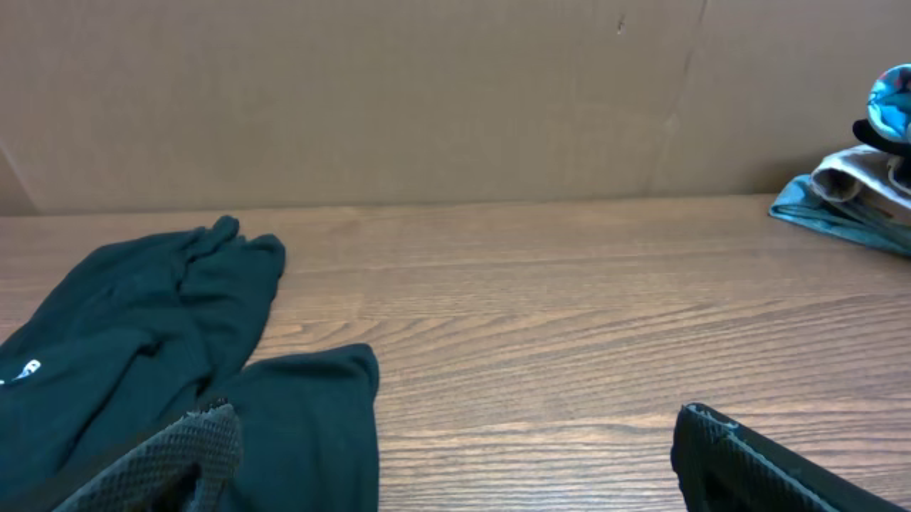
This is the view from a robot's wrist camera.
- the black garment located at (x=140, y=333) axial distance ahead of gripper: 0.21 m
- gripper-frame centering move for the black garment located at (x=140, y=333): left 0.23 m and down 0.13 m
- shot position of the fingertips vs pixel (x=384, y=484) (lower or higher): higher
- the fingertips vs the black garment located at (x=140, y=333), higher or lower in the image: lower
